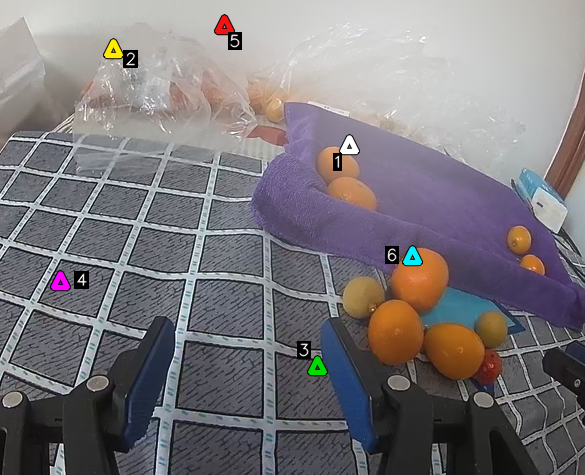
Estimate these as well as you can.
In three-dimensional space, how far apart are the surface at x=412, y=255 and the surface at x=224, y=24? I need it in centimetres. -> 42.1 cm
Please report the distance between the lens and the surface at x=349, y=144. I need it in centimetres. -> 34.8 cm
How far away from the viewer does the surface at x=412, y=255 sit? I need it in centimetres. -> 18.3 cm
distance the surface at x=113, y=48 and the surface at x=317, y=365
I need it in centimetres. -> 39.3 cm
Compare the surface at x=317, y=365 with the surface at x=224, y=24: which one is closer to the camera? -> the surface at x=317, y=365
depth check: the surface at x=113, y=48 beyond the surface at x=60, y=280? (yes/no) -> yes
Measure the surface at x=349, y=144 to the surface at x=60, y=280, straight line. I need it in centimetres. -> 32.0 cm
